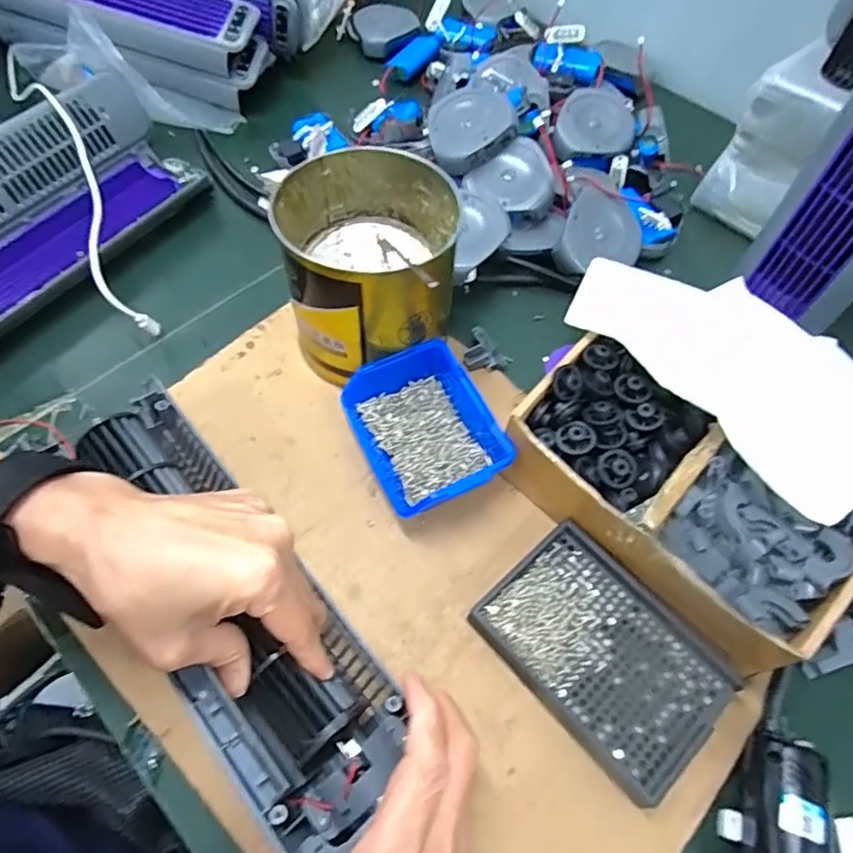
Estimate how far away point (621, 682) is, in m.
0.339
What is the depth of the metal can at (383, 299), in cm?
42.9
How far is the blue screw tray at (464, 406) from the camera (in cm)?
40.8
